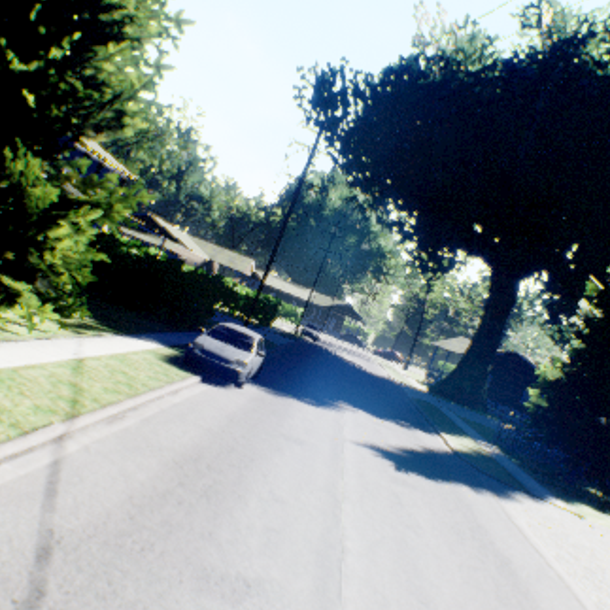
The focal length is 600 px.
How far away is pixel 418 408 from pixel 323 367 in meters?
7.04

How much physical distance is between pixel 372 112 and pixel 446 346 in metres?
29.2

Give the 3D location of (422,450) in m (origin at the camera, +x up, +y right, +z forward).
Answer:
(-4.85, 3.94, 19.74)

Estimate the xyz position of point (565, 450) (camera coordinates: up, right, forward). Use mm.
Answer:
(-6464, 11583, 25986)

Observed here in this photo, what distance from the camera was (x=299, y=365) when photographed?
32910mm

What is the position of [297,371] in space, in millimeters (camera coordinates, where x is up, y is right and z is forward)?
(-3302, -285, 29707)

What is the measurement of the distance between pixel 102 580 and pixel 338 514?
201 inches

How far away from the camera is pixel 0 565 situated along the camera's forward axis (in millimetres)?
5258

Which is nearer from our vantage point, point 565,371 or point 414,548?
point 414,548

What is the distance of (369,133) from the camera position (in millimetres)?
47820

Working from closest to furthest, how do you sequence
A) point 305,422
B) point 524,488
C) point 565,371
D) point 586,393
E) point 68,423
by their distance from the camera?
1. point 68,423
2. point 305,422
3. point 524,488
4. point 586,393
5. point 565,371

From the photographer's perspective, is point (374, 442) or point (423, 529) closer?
point (423, 529)

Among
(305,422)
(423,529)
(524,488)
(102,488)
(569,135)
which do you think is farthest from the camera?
(569,135)

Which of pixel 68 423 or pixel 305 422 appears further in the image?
pixel 305 422

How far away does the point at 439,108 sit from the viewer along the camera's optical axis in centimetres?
4890

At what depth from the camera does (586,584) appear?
11145 millimetres

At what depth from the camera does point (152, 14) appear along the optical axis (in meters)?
16.5

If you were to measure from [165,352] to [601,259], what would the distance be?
37.0 m

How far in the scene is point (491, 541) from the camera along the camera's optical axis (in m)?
11.8

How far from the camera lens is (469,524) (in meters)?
12.5

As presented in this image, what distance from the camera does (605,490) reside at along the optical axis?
24713mm

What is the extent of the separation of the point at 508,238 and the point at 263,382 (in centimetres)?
3439

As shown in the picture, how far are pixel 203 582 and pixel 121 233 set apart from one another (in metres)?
64.2
